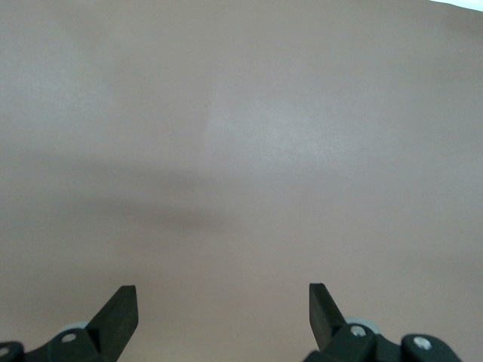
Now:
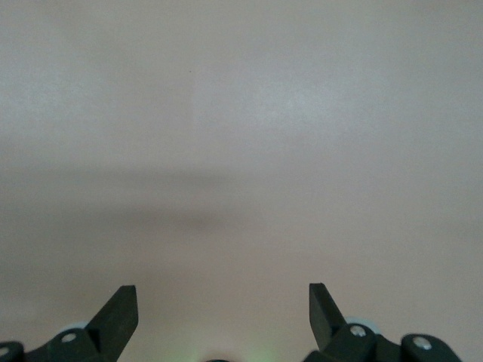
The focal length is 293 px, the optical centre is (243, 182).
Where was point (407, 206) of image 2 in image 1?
[406, 267]
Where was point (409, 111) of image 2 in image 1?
[417, 174]
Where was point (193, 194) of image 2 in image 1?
[191, 230]
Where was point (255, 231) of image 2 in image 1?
[250, 276]
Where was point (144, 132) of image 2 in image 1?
[149, 160]
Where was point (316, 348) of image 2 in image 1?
on the gripper
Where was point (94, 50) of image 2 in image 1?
[109, 71]
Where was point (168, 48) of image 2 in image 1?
[186, 80]
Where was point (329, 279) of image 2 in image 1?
hidden
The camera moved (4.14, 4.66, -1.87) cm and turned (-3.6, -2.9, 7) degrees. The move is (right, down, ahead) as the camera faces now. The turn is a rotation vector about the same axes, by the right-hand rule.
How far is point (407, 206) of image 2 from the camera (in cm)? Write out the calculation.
Same point in image 1: (406, 267)
Lens distortion: small
Corrected for the turn = (406, 267) rotated by (3.6, 2.9, -7) degrees = (432, 228)
Parallax in x = 432 - 407 = 25 px
Pixels from centre = 432 - 243 = 189 px
Depth = (focal length * move right - pixels from centre * move ahead) / parallax = (293 * 4.14 - 189 * (-1.87)) / 25 = (1213.02 - (-353.43)) / 25 = 1566.45 / 25 = 62.7 cm
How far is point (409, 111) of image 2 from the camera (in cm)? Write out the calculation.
Same point in image 1: (417, 174)
Lens distortion: small
Corrected for the turn = (417, 174) rotated by (3.6, 2.9, -7) degrees = (435, 132)
Parallax in x = 435 - 409 = 26 px
Pixels from centre = 435 - 243 = 192 px
Depth = (focal length * move right - pixels from centre * move ahead) / parallax = (293 * 4.14 - 192 * (-1.87)) / 26 = (1213.02 - (-359.04)) / 26 = 1572.06 / 26 = 60.5 cm
